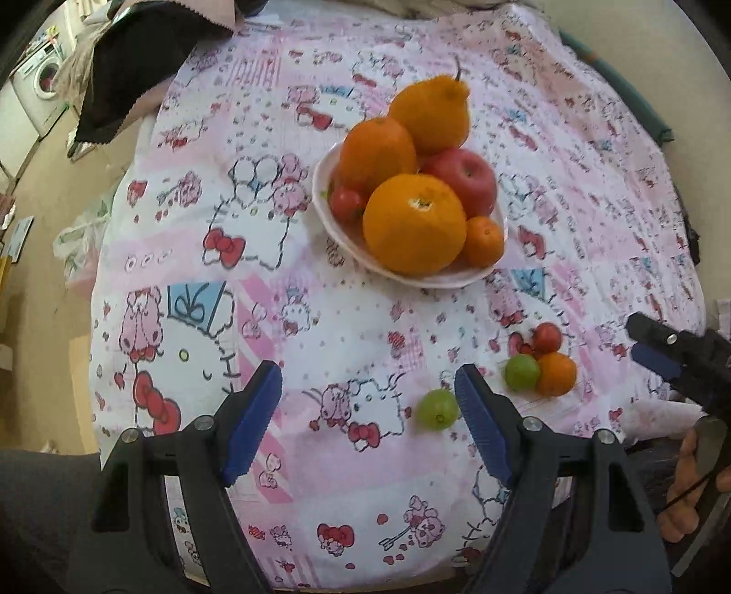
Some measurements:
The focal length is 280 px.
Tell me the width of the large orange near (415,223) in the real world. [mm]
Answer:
77 millimetres
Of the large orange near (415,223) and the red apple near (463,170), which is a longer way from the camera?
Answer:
the red apple
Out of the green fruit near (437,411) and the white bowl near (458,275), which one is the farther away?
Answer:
the white bowl
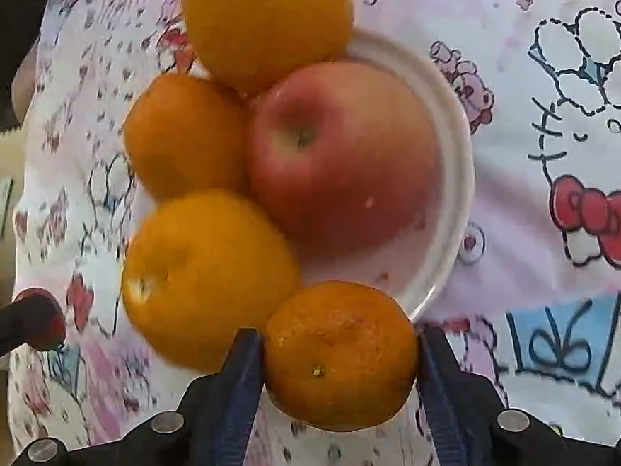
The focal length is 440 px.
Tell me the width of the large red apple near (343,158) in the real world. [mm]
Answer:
78 millimetres
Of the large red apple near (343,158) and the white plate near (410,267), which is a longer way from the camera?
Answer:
the white plate
